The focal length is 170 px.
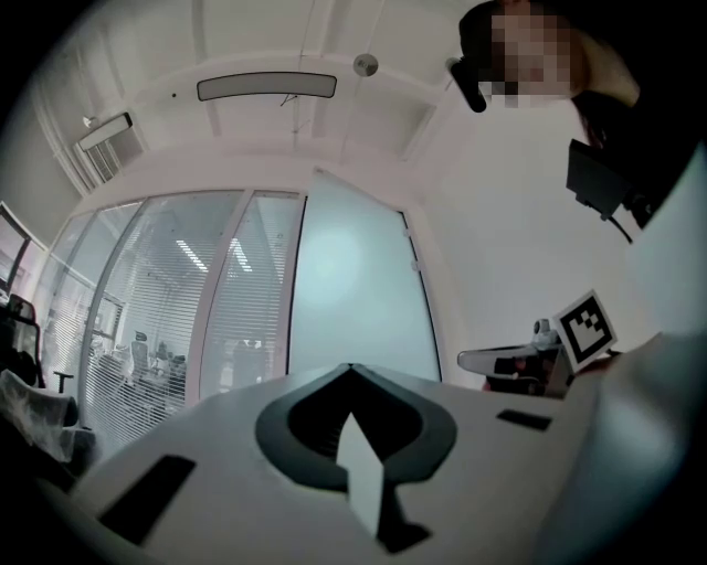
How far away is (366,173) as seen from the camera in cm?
164.4

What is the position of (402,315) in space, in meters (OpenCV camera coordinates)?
(0.314, 0.214, 1.025)

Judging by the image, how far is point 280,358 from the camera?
2.394 ft

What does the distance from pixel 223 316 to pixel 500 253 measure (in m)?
1.653

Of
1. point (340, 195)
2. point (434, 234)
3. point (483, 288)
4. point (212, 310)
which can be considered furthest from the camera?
point (434, 234)

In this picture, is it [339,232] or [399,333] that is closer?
[399,333]

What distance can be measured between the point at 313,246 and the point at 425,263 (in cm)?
85.2

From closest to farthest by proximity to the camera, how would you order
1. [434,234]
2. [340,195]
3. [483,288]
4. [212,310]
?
[212,310], [483,288], [340,195], [434,234]

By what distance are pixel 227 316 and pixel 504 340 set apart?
5.066 feet

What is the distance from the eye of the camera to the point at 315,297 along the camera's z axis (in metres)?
0.941

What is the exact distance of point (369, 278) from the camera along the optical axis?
1.085 m

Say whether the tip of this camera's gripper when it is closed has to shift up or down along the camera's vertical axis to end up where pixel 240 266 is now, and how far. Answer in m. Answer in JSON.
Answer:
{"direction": "up", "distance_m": 0.143}

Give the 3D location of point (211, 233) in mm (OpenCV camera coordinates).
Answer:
(-967, -330, 912)

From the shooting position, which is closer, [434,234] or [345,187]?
[345,187]

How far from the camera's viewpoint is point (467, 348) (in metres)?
0.962

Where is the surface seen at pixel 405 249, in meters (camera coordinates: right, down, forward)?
(0.422, -0.255, 1.290)

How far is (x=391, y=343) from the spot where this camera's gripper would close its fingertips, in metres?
0.900

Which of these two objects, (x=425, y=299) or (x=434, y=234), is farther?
(x=434, y=234)

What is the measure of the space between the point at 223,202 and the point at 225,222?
0.245 m

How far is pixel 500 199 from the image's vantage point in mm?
832

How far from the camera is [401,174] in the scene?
1866 mm

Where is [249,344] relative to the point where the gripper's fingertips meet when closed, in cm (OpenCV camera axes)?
(-52.8, 26.4, 61.4)

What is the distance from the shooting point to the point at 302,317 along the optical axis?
2.863 ft

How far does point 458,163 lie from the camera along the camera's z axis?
1184mm

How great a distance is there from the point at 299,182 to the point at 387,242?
0.936m

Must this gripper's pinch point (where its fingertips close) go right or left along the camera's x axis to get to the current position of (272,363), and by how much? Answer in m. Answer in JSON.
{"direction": "left", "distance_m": 0.401}

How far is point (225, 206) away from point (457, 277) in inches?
73.27
